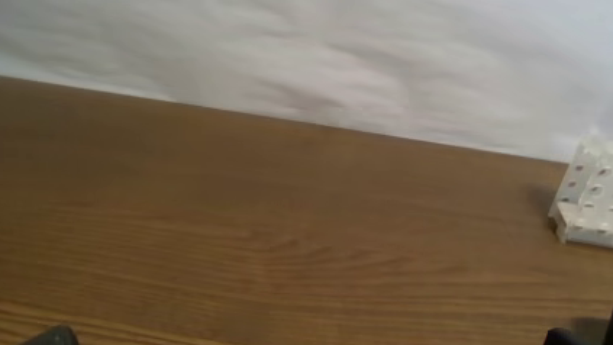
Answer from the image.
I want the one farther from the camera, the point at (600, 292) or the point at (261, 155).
point at (261, 155)
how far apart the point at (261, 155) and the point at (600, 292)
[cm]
35.7
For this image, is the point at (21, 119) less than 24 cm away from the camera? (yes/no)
No
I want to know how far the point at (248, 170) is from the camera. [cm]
51.1
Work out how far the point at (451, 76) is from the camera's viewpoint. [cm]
58.6
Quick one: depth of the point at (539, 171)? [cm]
58.6
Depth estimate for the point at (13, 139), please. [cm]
51.3
